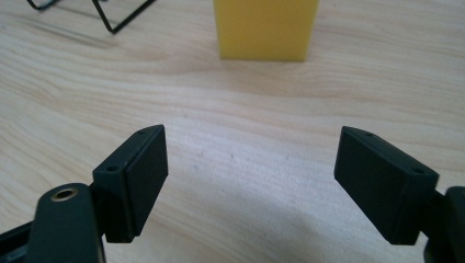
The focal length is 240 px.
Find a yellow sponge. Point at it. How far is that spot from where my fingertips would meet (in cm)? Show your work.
Where the fingertips would meet: at (250, 145), depth ≈ 11.2 cm
Yellow sponge: at (263, 26), depth ≈ 16.7 cm
Forward = object depth - fingertip depth = 16.7 - 11.2 = 5.5 cm
Right of the fingertips ≈ 1.3 cm
Down from the fingertips ≈ -8.0 cm
Straight-line distance = √(forward² + right² + down²) = √(5.5² + 1.3² + (-8.0)²) = 9.8 cm
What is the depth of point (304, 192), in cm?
13.2
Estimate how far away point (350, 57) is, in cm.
19.0
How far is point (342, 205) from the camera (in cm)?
12.7
